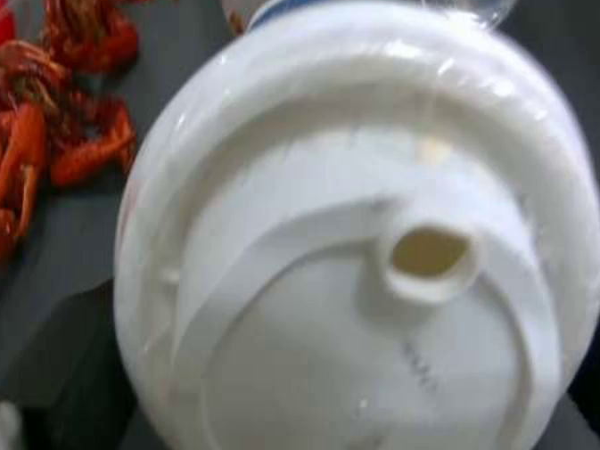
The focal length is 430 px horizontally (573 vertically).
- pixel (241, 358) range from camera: 3 inches
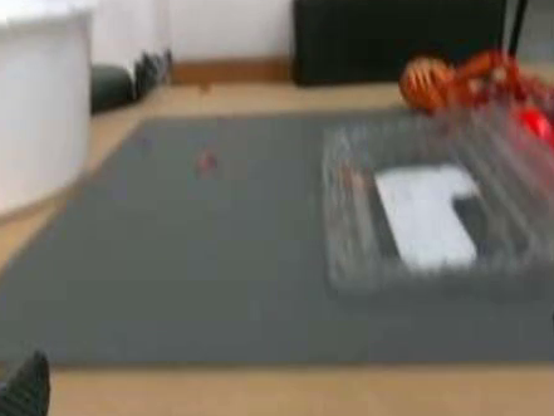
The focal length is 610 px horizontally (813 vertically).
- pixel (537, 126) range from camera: 16 inches
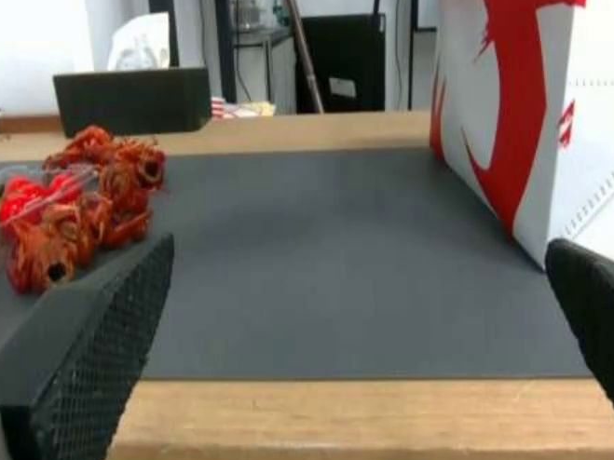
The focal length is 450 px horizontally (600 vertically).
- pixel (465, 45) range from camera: 15 inches
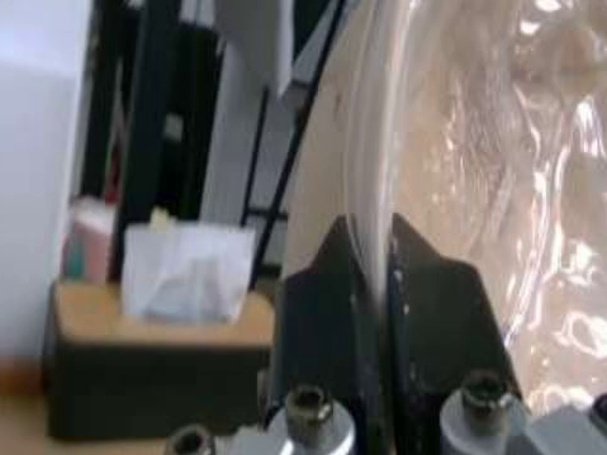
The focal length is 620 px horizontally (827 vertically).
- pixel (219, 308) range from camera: 24 inches
